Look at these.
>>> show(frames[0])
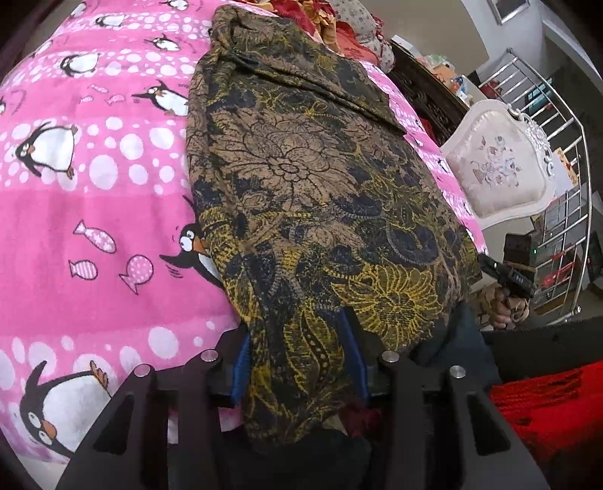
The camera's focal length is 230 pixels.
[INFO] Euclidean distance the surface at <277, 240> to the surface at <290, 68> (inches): 11
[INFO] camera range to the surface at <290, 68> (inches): 10
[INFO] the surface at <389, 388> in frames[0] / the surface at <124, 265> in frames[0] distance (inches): 5
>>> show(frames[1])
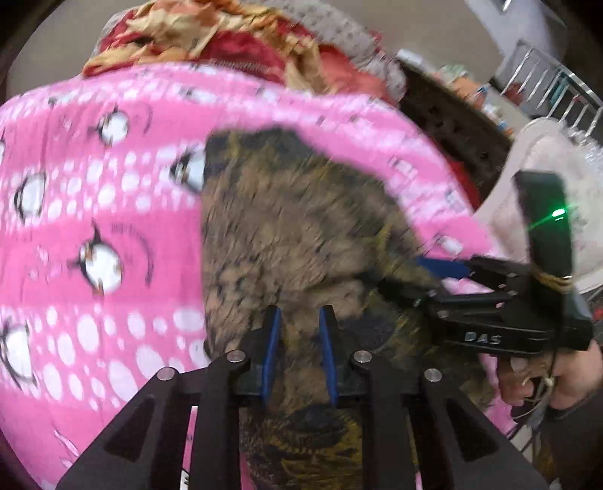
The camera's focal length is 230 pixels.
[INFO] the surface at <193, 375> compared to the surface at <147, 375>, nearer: surface at <193, 375>
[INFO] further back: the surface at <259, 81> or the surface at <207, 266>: surface at <259, 81>
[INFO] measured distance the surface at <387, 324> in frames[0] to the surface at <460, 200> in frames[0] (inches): 22
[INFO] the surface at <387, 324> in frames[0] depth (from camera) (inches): 6
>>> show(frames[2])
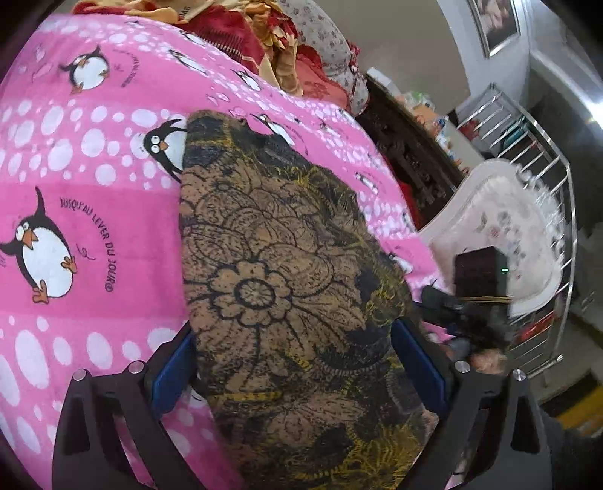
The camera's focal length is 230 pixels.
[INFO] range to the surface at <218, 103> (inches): 6
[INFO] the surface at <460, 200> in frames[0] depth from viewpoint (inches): 20
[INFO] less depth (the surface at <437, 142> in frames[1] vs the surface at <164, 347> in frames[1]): surface at <164, 347> in frames[1]
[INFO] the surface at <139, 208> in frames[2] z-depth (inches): 4
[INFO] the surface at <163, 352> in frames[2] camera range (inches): 3
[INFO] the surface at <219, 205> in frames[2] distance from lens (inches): 4
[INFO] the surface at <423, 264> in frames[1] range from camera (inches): 7
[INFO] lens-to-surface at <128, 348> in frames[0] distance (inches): 3
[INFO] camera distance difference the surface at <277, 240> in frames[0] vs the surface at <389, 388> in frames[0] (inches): 3
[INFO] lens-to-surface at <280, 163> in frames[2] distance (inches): 6
